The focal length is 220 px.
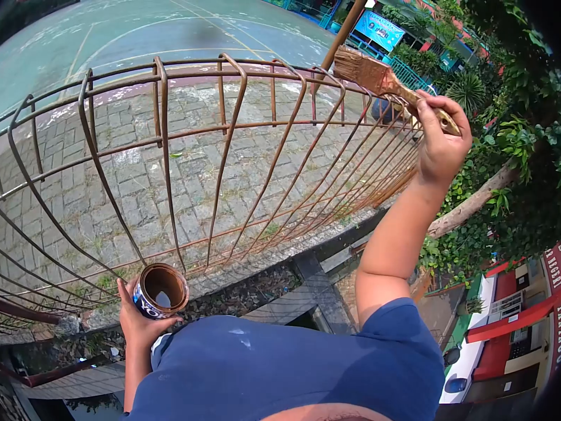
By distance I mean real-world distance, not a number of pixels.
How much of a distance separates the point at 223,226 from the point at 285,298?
69.0 cm

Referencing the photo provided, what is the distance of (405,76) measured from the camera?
608.8 cm

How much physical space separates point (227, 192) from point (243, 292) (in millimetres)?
722

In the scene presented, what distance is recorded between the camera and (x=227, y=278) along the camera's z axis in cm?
105.4

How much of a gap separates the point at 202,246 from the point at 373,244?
964mm

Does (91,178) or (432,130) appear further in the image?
(91,178)

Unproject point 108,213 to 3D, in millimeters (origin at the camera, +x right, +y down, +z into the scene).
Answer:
(-970, 14, 936)

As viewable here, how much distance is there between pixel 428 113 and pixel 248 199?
1.24 m

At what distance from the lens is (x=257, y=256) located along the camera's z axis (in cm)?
117.2

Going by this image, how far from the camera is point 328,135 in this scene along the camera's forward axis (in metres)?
2.08

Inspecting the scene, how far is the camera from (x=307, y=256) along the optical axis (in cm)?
166.6

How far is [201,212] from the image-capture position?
1209mm

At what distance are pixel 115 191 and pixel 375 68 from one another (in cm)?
137.0

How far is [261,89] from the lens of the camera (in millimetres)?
2069

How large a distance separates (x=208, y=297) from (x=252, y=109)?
65.03 inches

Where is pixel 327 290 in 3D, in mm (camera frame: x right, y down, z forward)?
(394, 648, 1650)

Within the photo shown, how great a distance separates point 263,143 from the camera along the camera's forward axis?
5.525 feet

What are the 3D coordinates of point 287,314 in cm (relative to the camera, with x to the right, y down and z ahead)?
(6.0, 75.2, 143.5)

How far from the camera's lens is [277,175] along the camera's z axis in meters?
1.58
